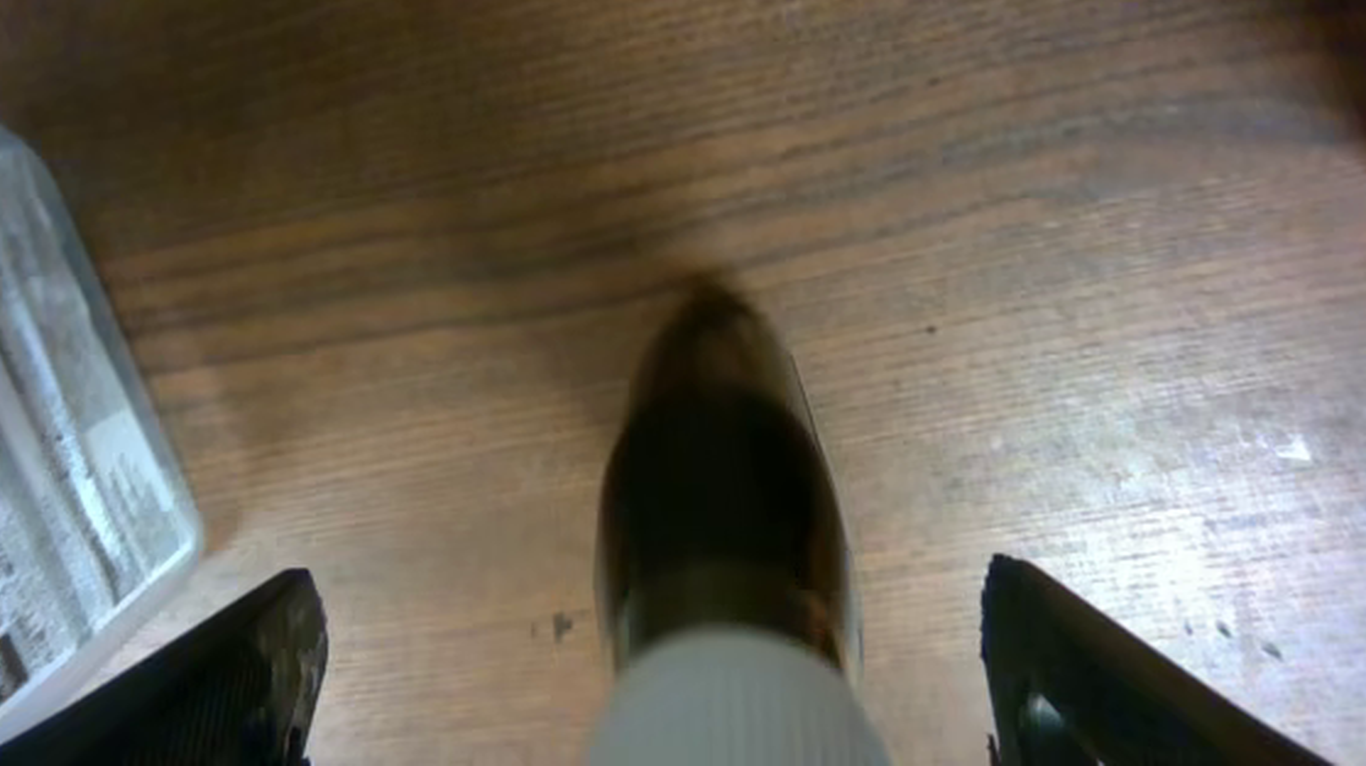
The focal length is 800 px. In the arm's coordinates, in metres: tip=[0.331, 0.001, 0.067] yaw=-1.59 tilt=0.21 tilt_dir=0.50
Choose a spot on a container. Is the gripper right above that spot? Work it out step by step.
Container: at (23, 520)
Where the gripper would land: (620, 614)
Gap right in the image ≈ -0.112 m
Gap up in the image ≈ -0.012 m, after correcting for the viewing angle (in raw pixels, the point is above the landing spot)
Image right, in the arm's axes = (cos(yaw), sin(yaw)) = (cos(-1.59), sin(-1.59)) = (-0.019, -1.000)
Image up, in the arm's axes = (-sin(yaw), cos(yaw)) = (1.000, -0.019)
Move = gap right · image right + gap up · image up = -0.112 · (-0.019, -1.000) + (-0.012) · (1.000, -0.019) = (-0.010, 0.112) m
New position = tip + move = (0.331, 0.001) + (-0.010, 0.112) = (0.321, 0.113) m
Length of the move = √((-0.010)² + 0.112²) = 0.112 m
Lined up (within 0.02 m)? 0.112 ≥ 0.02, so no
